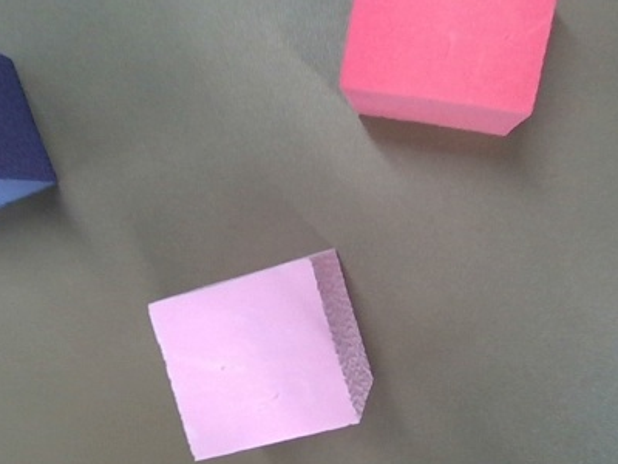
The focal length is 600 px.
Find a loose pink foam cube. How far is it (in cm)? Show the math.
Position in the image: (261, 356)
Edge pixels: (240, 277), (290, 440)
Size in the image = √((290 - 240)² + (440 - 277)²) = 170 px
Real size ≈ 5.9 cm
Distance = focal length · real size / size in the image = 600 · 5.9 / 170 = 20.8 cm
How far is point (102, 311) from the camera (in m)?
0.277
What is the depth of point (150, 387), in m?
0.279
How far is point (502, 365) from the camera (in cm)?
25.5
